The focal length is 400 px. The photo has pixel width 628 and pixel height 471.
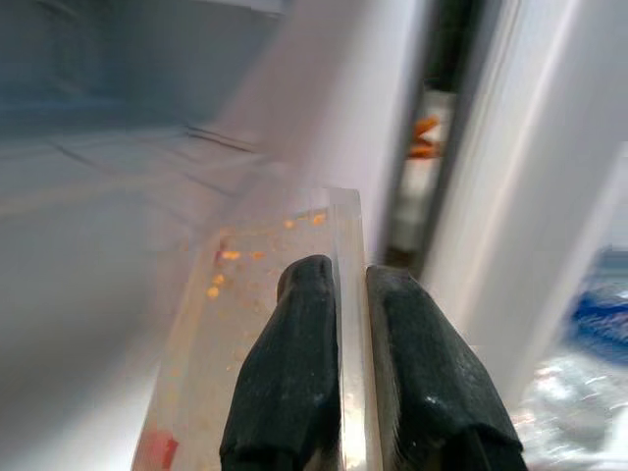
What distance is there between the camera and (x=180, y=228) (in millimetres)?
387

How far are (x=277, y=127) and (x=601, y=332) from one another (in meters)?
0.263

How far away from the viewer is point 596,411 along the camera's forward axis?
263 millimetres

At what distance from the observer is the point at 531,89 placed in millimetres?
215

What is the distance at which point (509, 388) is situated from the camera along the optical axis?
258mm

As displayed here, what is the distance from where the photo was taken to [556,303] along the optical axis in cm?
22.5

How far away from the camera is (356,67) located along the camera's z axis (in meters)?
0.267

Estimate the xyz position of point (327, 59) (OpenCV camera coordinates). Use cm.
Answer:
(0.5, -12.4, 27.7)

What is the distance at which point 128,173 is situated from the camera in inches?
10.38

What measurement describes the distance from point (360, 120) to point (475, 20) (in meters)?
0.091

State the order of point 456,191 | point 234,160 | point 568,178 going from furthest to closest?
point 234,160
point 456,191
point 568,178

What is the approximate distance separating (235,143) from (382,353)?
0.305m

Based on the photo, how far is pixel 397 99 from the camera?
10.17 inches

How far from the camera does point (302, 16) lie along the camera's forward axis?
0.277 metres

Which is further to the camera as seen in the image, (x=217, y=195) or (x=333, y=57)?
(x=217, y=195)

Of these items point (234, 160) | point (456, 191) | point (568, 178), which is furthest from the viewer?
point (234, 160)

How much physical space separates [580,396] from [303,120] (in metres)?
0.272

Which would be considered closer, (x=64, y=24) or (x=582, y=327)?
(x=582, y=327)

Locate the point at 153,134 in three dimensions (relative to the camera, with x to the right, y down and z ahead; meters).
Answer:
(-0.141, -0.086, 0.333)

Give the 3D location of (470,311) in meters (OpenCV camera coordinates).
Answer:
(0.107, 0.054, 0.281)

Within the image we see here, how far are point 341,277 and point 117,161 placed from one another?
0.242m

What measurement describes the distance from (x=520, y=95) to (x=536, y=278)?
106mm
